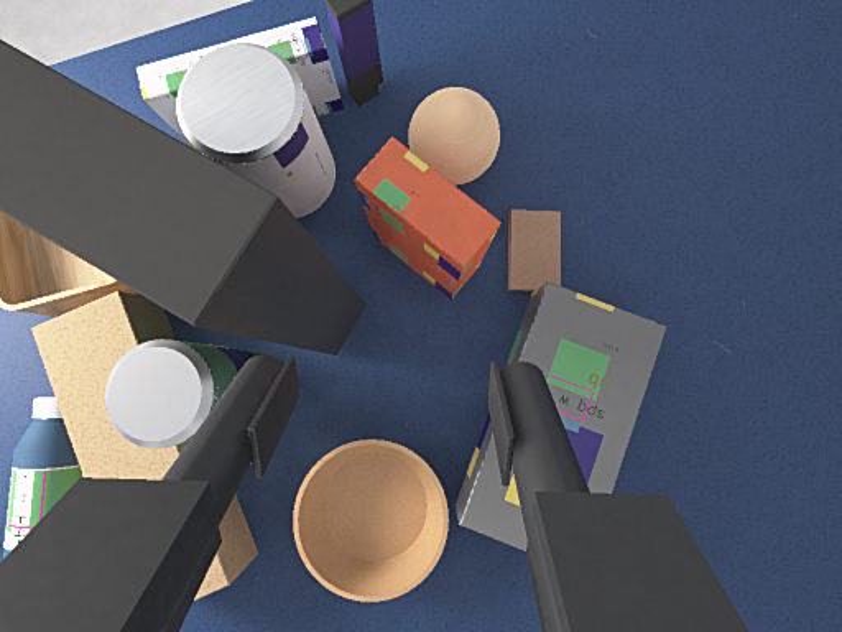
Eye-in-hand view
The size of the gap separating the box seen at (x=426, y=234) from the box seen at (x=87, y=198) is 44mm.
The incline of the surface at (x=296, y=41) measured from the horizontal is 0°.
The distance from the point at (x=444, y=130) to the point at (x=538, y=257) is 117mm.
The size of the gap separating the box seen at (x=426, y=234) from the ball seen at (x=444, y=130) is 23mm.
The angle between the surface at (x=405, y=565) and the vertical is 22°.
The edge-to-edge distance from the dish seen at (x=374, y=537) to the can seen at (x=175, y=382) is 50mm.
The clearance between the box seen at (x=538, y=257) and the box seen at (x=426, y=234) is 24mm.
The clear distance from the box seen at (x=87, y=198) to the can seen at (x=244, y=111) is 22mm.
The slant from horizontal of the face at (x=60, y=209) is 0°.
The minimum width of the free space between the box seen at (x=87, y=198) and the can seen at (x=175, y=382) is 25mm.
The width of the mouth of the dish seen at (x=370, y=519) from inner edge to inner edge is 97mm.
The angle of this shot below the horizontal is 83°.
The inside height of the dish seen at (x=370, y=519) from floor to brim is 32mm.
